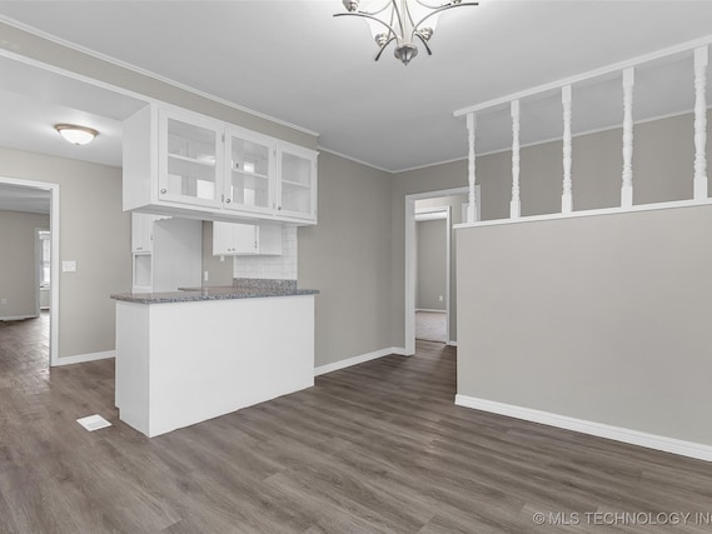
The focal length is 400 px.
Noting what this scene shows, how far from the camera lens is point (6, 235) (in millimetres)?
8873

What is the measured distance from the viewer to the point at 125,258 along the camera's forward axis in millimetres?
5516

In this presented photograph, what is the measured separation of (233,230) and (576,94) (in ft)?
11.3

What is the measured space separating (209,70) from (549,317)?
10.1 ft

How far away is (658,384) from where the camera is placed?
2584 mm

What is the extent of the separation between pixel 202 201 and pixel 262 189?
648 millimetres

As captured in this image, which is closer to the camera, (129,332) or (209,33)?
(209,33)

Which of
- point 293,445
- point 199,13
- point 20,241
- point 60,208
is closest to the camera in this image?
point 199,13

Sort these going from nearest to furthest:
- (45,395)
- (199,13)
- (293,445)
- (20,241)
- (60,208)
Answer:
(199,13)
(293,445)
(45,395)
(60,208)
(20,241)

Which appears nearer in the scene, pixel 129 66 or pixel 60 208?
pixel 129 66

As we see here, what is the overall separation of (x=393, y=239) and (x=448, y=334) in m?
1.81

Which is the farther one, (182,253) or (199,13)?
(182,253)

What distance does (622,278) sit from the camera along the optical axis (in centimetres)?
273

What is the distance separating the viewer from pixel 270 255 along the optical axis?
4397mm

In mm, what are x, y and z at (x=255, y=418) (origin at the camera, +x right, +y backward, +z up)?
(-792, -3158, -1201)

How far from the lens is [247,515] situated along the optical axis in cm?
193

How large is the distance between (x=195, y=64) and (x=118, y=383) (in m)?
2.48

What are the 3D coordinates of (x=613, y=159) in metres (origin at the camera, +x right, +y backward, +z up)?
(2.53, -3.86, 1.05)

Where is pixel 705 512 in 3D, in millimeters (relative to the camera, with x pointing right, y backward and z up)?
(1695, -1901, -1191)

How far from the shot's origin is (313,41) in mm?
2446

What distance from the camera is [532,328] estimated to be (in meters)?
3.10

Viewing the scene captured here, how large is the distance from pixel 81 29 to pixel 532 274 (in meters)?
3.40

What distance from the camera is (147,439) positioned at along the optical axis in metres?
2.77
